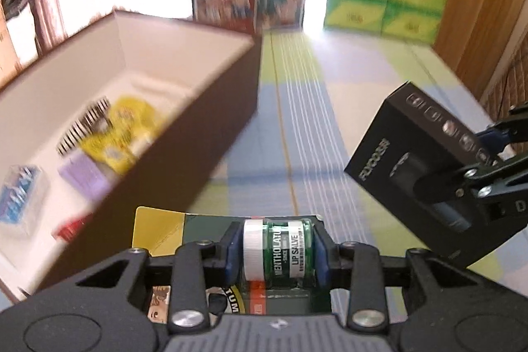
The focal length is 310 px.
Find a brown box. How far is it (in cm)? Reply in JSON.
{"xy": [198, 73], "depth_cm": 40.2}
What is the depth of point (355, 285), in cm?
7.5
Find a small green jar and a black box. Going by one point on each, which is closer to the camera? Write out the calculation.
Small green jar: pixel (279, 252), depth ≈ 13.2 cm
Black box: pixel (414, 138), depth ≈ 17.8 cm
Compare the depths: 13.2 < 17.8
Closer to the camera: small green jar
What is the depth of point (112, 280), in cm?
8.0
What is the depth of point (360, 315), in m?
0.061
